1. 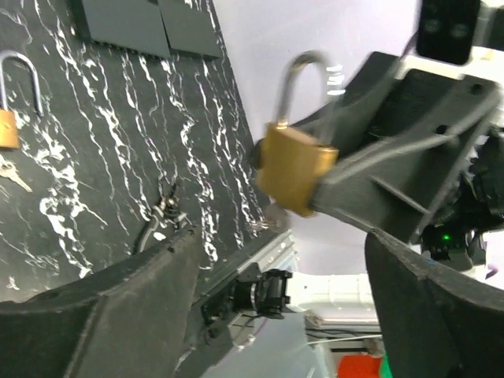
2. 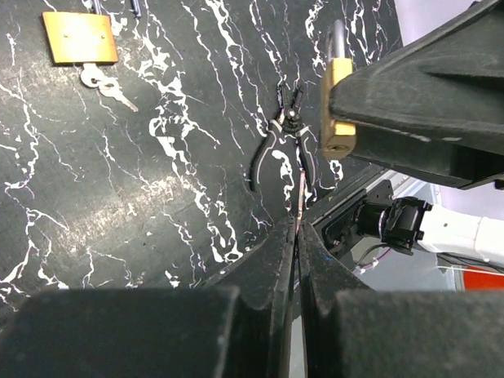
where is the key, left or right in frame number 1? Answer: left
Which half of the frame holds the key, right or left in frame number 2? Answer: left
